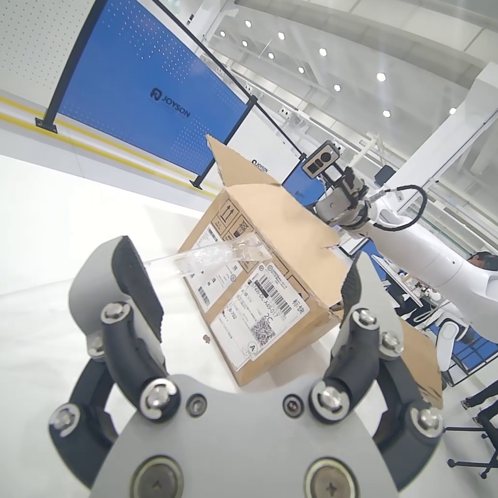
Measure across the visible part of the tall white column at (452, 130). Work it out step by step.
Physical size: about 63.1 cm
Edge pixels: (443, 122), (470, 145)
Size in pixels = sqrt((470 - 443)^2 + (145 - 122)^2) = 35 px
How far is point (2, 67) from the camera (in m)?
1.273
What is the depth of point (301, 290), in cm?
27.1
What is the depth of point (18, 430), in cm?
14.9
